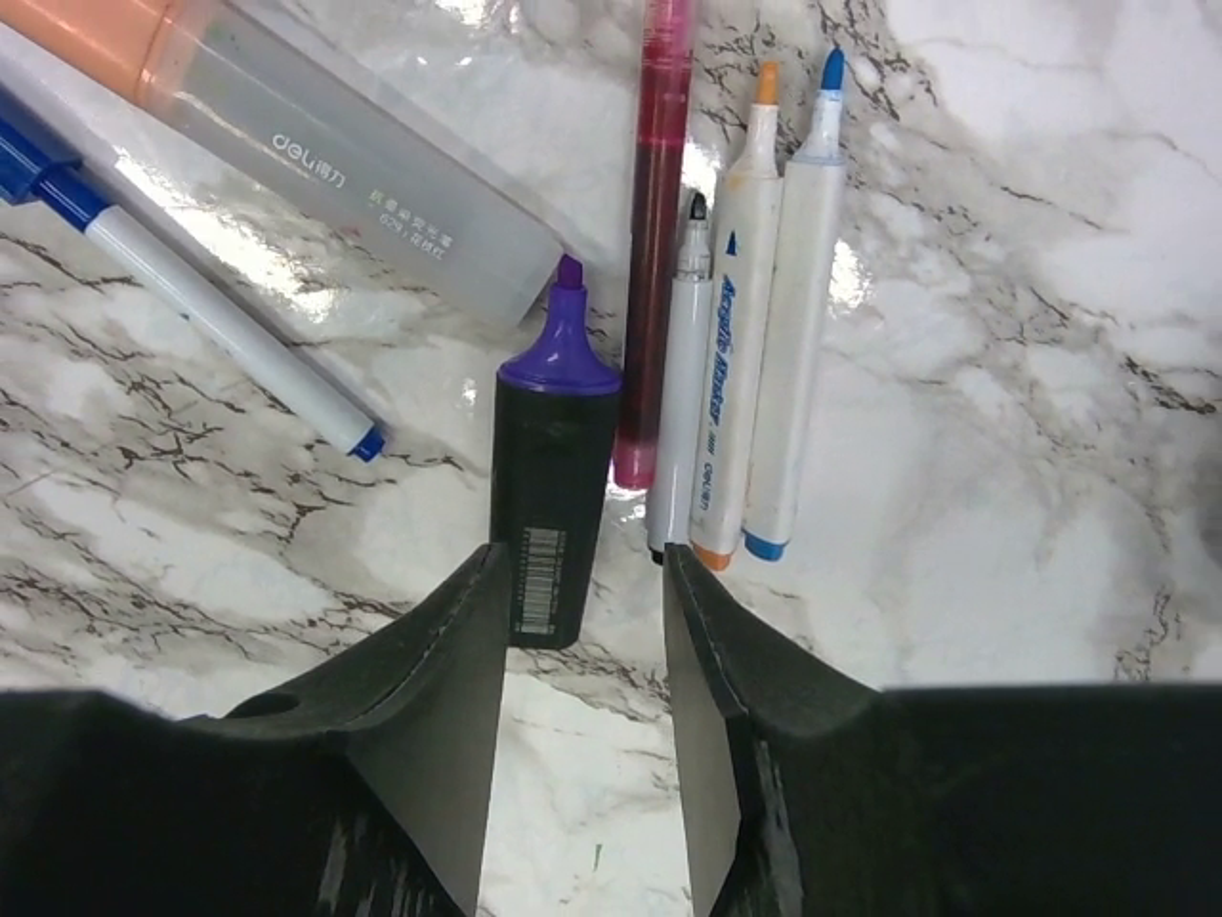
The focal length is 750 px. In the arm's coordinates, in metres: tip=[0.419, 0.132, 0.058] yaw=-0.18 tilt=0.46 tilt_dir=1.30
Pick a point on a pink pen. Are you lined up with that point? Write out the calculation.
Pink pen: pixel (638, 411)
Where the gripper would land: (584, 505)
Gap right in the picture ≈ 0.013 m
Gap up in the picture ≈ 0.021 m
Picture right, in the arm's axes = (cos(yaw), sin(yaw)) = (cos(-0.18), sin(-0.18)) = (0.984, -0.179)
Picture up, in the arm's axes = (-sin(yaw), cos(yaw)) = (0.179, 0.984)
Move = gap right × picture right + gap up × picture up = 0.013 × (0.984, -0.179) + 0.021 × (0.179, 0.984) = (0.017, 0.018) m
Target = tip + move = (0.419, 0.132) + (0.017, 0.018) = (0.436, 0.150) m
Distance to move = √(0.017² + 0.018²) = 0.025 m
Lined up (within 0.02 m)? 0.025 ≥ 0.02, so no
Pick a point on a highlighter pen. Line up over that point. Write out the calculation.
Highlighter pen: pixel (816, 170)
Where the gripper would land: (584, 505)
Gap right in the picture ≈ 0.047 m
Gap up in the picture ≈ 0.072 m
Picture right, in the arm's axes = (cos(yaw), sin(yaw)) = (cos(-0.18), sin(-0.18)) = (0.984, -0.179)
Picture up, in the arm's axes = (-sin(yaw), cos(yaw)) = (0.179, 0.984)
Move = gap right × picture right + gap up × picture up = 0.047 × (0.984, -0.179) + 0.072 × (0.179, 0.984) = (0.059, 0.062) m
Target = tip + move = (0.419, 0.132) + (0.059, 0.062) = (0.478, 0.194) m
Distance to move = √(0.059² + 0.062²) = 0.086 m
Lined up already (within 0.02 m)? 0.086 ≥ 0.02, so no
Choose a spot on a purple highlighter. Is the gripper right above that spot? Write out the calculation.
Purple highlighter: pixel (558, 392)
Where the gripper would land: (584, 505)
Gap right in the picture ≈ -0.005 m
Gap up in the picture ≈ 0.028 m
Picture right, in the arm's axes = (cos(yaw), sin(yaw)) = (cos(-0.18), sin(-0.18)) = (0.984, -0.179)
Picture up, in the arm's axes = (-sin(yaw), cos(yaw)) = (0.179, 0.984)
Move = gap right × picture right + gap up × picture up = -0.005 × (0.984, -0.179) + 0.028 × (0.179, 0.984) = (0.000, 0.028) m
Target = tip + move = (0.419, 0.132) + (0.000, 0.028) = (0.419, 0.160) m
Distance to move = √(0.000² + 0.028²) = 0.028 m
Lined up (within 0.02 m)? 0.028 ≥ 0.02, so no
